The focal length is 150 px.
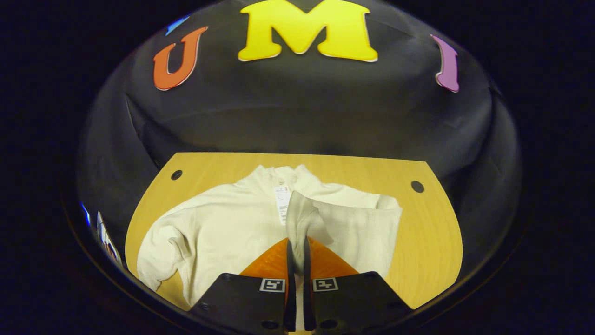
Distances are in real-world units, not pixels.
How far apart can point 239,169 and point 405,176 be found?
0.558m

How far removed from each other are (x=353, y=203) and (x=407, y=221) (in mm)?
169

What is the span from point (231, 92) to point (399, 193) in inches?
23.70

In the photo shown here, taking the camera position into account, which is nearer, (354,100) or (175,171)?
(354,100)

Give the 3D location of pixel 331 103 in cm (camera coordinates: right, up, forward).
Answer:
(9.1, 21.5, 36.6)

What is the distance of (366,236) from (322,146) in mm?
362

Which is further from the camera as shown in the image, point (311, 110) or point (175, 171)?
point (175, 171)

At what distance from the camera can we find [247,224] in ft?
1.000

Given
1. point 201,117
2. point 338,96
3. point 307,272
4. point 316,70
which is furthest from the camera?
point 201,117

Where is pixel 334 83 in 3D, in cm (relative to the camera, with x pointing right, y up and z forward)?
(9.6, 26.0, 31.9)

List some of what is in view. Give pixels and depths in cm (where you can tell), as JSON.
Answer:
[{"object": "wooden table", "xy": [432, 232]}, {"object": "cream long-sleeved garment", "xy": [232, 228], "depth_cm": 29.3}]

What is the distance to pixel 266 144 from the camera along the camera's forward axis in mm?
496

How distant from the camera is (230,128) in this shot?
453 mm

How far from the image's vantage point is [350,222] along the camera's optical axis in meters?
0.196

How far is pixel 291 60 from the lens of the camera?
277 mm

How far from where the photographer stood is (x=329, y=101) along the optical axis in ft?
1.188

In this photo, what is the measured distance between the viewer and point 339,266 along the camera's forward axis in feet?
0.260

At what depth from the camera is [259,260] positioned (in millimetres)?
91
